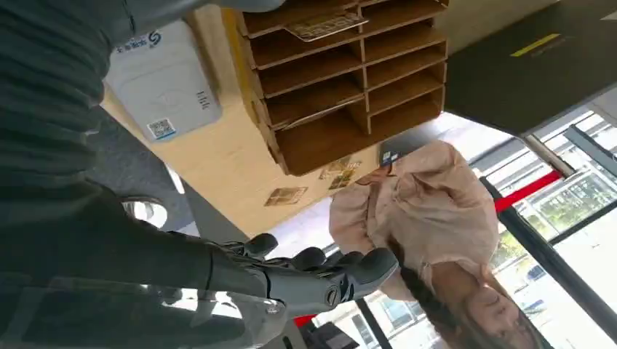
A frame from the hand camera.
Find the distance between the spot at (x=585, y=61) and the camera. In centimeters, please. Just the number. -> 35.2
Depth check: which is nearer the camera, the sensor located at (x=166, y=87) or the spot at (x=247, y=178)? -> sensor located at (x=166, y=87)
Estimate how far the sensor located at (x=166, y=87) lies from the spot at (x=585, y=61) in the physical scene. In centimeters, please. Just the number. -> 45.2
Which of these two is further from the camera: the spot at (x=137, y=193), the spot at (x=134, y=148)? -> spot at (x=137, y=193)
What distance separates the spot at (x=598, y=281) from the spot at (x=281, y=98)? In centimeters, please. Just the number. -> 398.6
